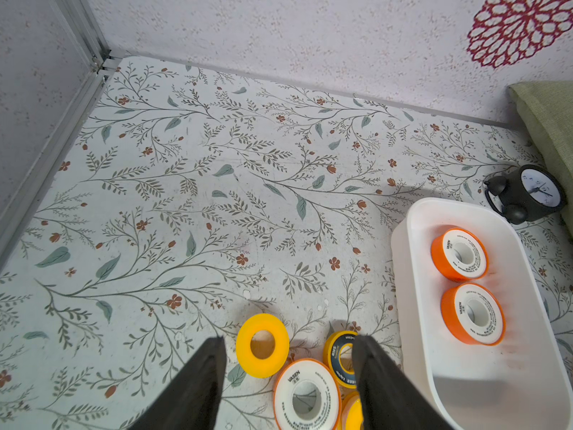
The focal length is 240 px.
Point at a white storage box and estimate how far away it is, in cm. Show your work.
Location: (499, 387)
Edges: (402, 346), (540, 299)
Span in the image = sqrt((540 - 402)^2 + (346 - 299)^2) = 146 px
Physical span ≈ 17.5 cm
Depth = focal length * physical span / span in the image = 240 * 17.5 / 146 = 28.8 cm
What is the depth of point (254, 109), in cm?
42.0
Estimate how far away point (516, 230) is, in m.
0.397
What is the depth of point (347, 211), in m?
0.367
